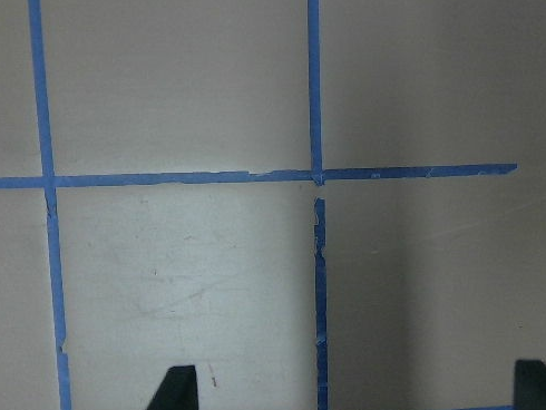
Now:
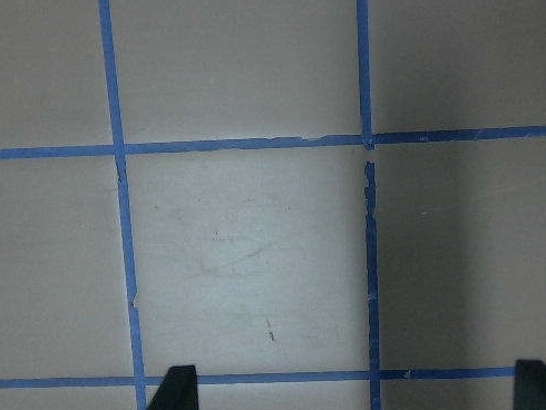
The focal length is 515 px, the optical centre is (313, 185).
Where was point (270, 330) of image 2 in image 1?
[212, 375]
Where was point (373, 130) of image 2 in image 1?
[324, 166]
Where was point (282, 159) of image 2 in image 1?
[227, 195]
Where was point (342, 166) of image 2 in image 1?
[291, 203]
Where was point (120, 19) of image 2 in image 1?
[53, 42]
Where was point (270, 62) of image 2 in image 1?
[215, 93]
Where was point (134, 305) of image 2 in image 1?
[63, 351]
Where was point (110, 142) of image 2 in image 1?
[40, 173]
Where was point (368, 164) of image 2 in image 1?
[318, 200]
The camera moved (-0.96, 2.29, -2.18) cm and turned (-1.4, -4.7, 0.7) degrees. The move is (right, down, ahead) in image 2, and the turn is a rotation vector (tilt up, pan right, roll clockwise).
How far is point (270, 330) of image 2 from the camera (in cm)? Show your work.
Match in image 1: (212, 375)
Lens distortion: small
Without the rotation = (212, 375) rotated by (1.4, 4.7, -0.7) degrees = (258, 360)
Shift in y = 360 − 330 = 30 px
Pixels from centre = 360 − 185 = 175 px
Depth = (focal length × move down − pixels from centre × move ahead) / shift = (515 × 2.29 − 175 × (-2.18)) / 30 = (1179.35 − (-381.5)) / 30 = 1560.85 / 30 = 52.0 cm
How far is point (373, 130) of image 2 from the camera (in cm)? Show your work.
Match in image 1: (324, 166)
Lens distortion: small
Without the rotation = (324, 166) rotated by (1.4, 4.7, -0.7) degrees = (366, 153)
Shift in y = 153 − 130 = 23 px
Pixels from centre = 153 − 185 = -32 px
Depth = (focal length × move down − pixels from centre × move ahead) / shift = (515 × 2.29 − (-32) × (-2.18)) / 23 = (1179.35 − 69.76) / 23 = 1109.59 / 23 = 48.2 cm
